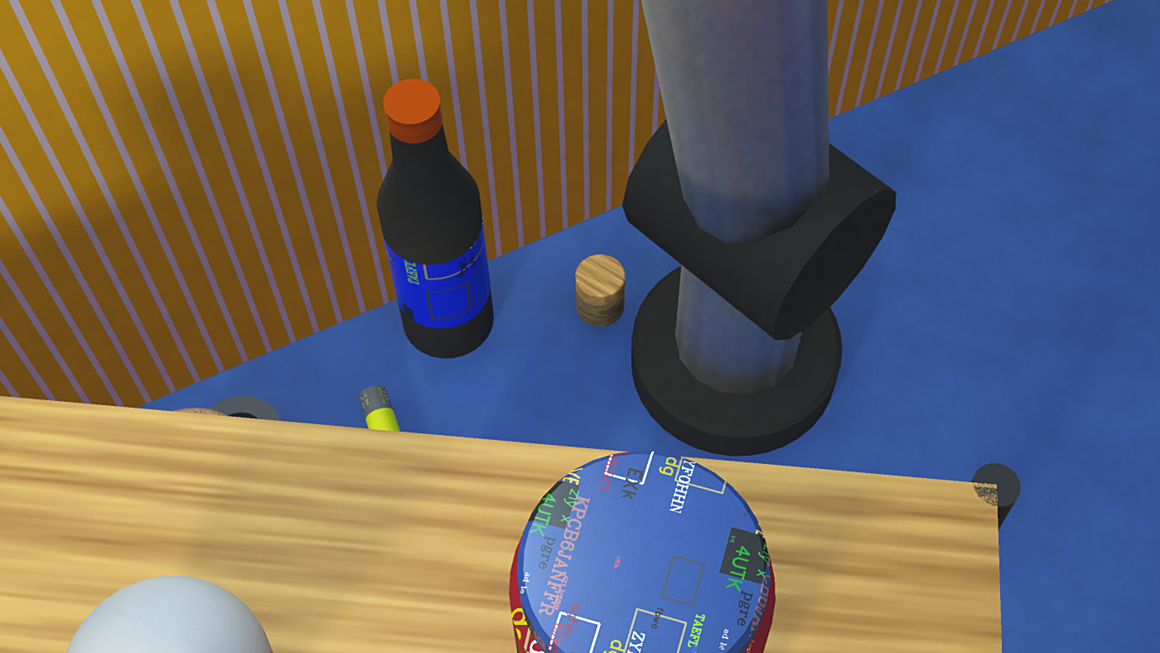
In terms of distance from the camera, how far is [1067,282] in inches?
40.76

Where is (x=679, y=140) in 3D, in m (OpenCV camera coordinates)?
(0.046, -0.087, 0.733)

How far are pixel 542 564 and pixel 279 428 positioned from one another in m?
0.19

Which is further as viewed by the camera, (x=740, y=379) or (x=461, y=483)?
(x=740, y=379)

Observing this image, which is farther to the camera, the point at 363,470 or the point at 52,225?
the point at 52,225

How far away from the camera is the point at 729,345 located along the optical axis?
907 millimetres

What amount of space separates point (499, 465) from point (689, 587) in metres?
0.17

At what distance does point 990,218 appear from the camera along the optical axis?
3.481 ft

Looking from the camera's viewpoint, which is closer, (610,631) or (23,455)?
(610,631)

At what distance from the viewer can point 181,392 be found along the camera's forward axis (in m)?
1.00

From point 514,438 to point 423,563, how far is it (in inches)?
14.87

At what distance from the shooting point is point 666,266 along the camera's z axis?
1045 millimetres

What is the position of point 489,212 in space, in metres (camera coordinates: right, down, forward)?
(-0.097, -0.121, 1.664)

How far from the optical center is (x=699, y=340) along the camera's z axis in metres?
0.92

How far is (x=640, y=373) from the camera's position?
3.181ft

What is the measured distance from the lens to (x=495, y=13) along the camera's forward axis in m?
1.41

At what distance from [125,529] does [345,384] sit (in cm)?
39.2

